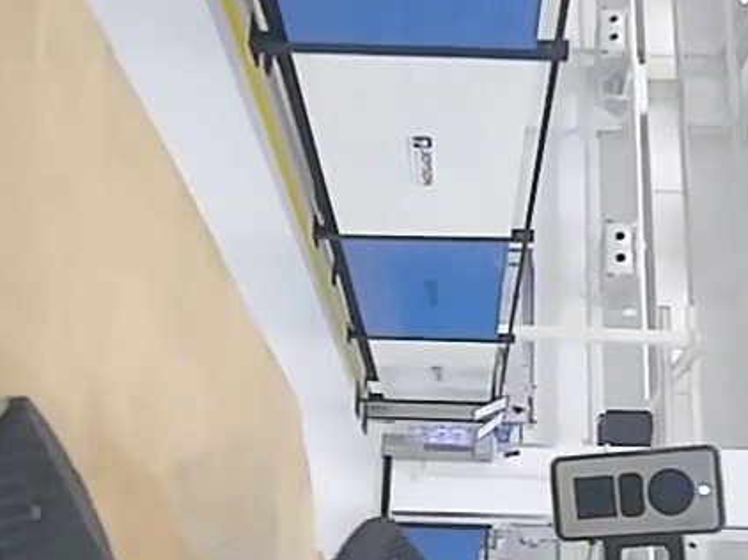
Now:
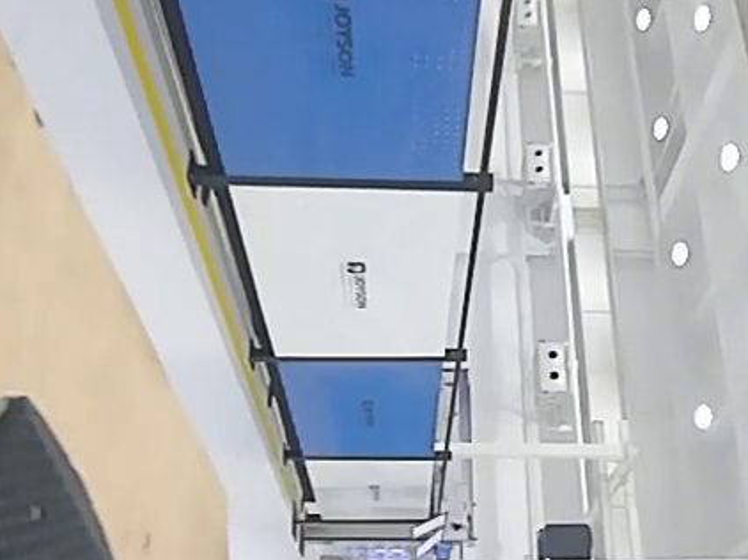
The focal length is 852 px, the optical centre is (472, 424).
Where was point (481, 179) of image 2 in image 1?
[555, 48]
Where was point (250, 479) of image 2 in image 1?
[314, 358]
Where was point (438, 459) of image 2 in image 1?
[501, 342]
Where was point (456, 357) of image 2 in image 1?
[522, 237]
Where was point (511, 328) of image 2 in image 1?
[578, 208]
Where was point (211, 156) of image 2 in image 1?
[274, 22]
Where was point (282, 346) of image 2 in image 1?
[346, 224]
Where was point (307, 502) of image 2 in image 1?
[370, 381]
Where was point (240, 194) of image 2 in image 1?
[303, 63]
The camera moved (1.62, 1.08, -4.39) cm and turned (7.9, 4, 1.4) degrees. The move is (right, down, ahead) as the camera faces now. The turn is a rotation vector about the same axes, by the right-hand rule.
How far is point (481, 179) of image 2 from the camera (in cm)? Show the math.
Same point in image 1: (555, 48)
Lens distortion: small
Corrected for the turn = (555, 48) rotated by (-7.9, -4, -1.4) degrees = (485, 181)
Parallax in x = 485 - 481 = 4 px, too small to triangulate
Depth ≈ 331.3 cm
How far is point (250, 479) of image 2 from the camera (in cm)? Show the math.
Same point in image 1: (314, 358)
Lens distortion: small
Corrected for the turn = (314, 358) rotated by (-7.9, -4, -1.4) degrees = (251, 480)
Parallax in x = 251 - 250 = 1 px, too small to triangulate
Depth ≈ 476.2 cm
